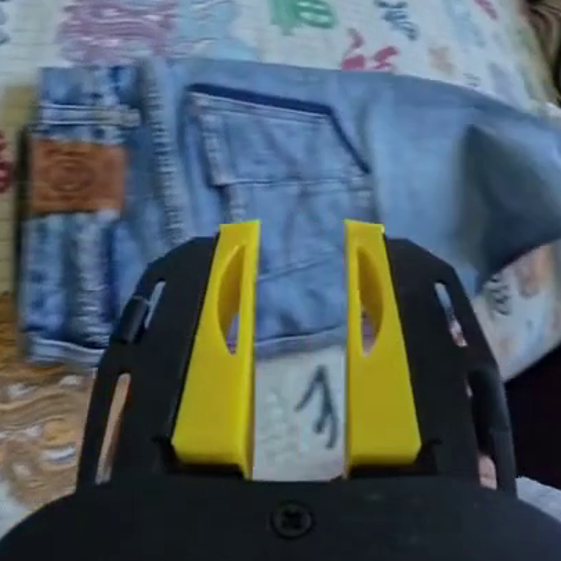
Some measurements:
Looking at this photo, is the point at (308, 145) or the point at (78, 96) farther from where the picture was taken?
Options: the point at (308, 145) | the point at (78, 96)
the point at (308, 145)
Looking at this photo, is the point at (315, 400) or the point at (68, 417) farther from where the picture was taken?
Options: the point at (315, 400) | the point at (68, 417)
the point at (315, 400)
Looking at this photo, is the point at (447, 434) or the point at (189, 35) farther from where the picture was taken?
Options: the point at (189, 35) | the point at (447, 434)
the point at (189, 35)
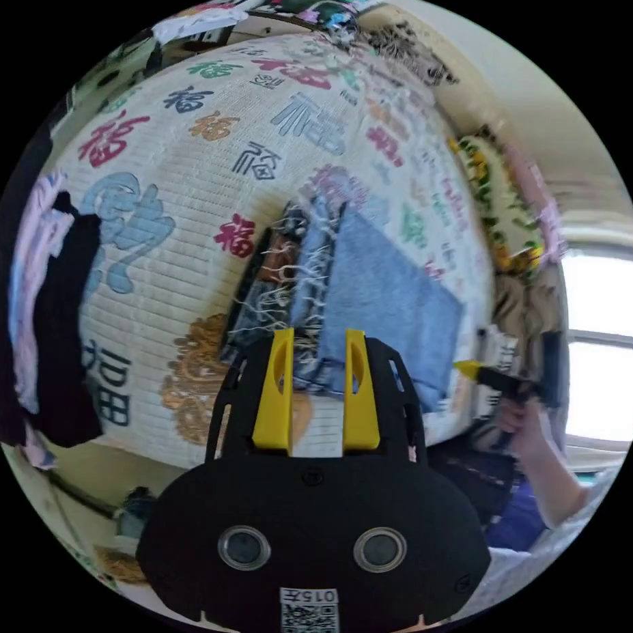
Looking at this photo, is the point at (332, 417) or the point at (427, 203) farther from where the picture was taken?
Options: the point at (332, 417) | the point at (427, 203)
the point at (427, 203)
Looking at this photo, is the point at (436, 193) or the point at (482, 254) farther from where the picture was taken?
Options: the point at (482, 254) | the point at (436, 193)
the point at (482, 254)
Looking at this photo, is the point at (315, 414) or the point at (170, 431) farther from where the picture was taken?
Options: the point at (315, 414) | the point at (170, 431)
the point at (315, 414)
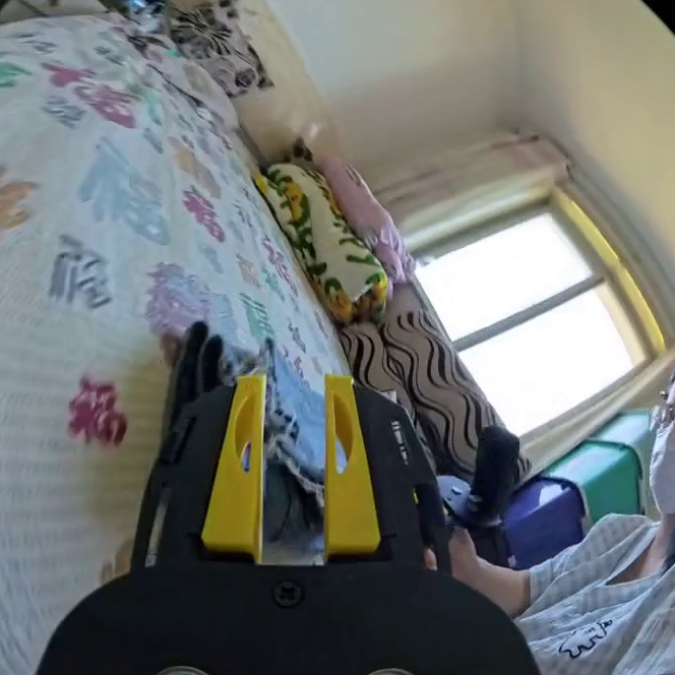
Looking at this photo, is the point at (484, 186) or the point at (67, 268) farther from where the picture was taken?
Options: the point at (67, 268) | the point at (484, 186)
the point at (484, 186)
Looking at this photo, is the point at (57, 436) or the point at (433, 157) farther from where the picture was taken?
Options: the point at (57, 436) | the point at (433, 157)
the point at (433, 157)
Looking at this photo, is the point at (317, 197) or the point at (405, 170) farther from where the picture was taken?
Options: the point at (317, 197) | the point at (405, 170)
the point at (405, 170)
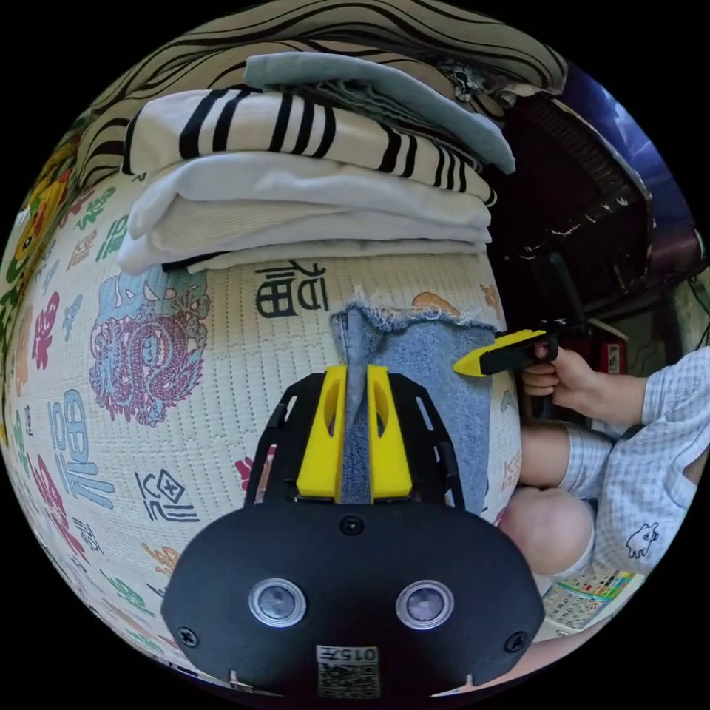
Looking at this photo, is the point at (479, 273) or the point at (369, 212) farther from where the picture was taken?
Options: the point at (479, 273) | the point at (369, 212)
the point at (479, 273)
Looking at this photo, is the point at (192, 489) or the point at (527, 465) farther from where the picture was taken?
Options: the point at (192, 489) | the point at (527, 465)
the point at (527, 465)
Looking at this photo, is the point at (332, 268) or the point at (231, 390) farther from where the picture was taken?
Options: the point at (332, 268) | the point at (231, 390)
the point at (332, 268)
